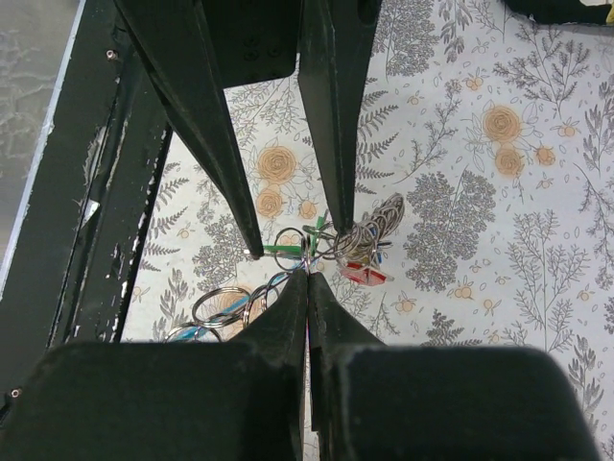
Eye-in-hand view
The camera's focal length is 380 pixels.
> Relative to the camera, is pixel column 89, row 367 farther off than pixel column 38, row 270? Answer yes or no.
no
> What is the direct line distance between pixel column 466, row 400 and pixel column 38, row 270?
About 44.4 cm.
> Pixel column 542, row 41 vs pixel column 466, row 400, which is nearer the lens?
Pixel column 466, row 400, it seems.
